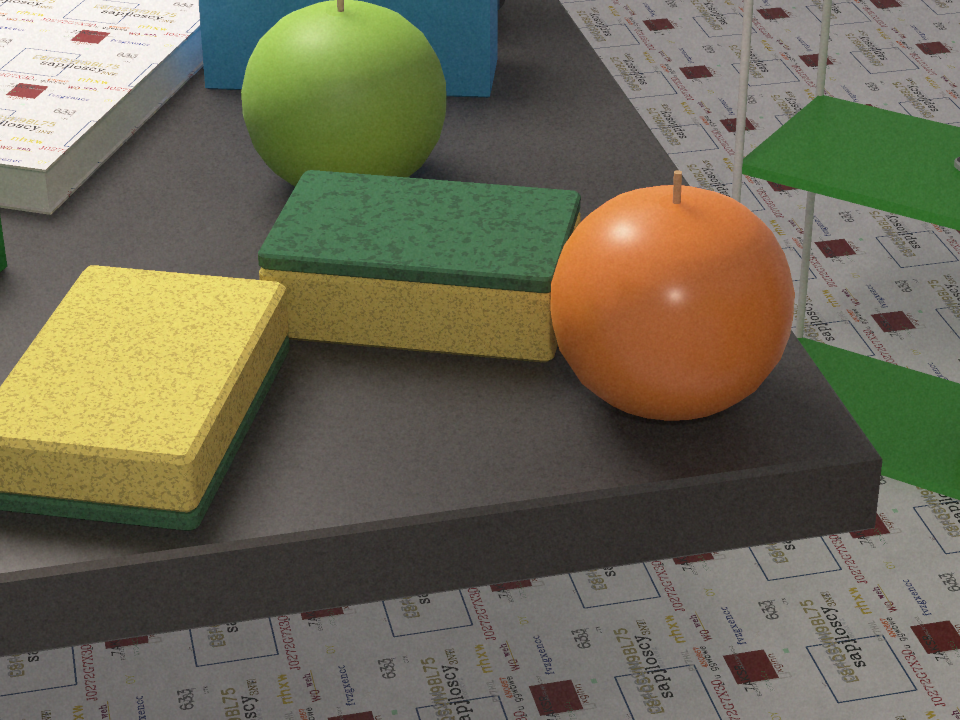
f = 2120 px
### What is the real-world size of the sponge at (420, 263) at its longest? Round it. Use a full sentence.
The longest visible dimension of the sponge at (420, 263) is 4 in.

